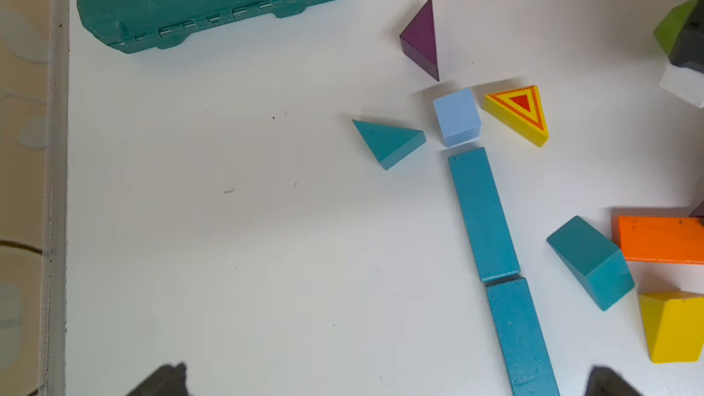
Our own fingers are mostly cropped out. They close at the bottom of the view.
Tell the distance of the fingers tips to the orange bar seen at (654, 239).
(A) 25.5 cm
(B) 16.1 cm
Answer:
A
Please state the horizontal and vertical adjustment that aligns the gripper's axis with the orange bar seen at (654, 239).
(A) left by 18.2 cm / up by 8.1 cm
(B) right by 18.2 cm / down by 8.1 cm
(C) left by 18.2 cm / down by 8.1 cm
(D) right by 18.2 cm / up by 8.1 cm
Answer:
B
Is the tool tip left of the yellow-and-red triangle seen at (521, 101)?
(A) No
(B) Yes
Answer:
B
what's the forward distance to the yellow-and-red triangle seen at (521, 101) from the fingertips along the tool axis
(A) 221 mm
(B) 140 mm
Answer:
A
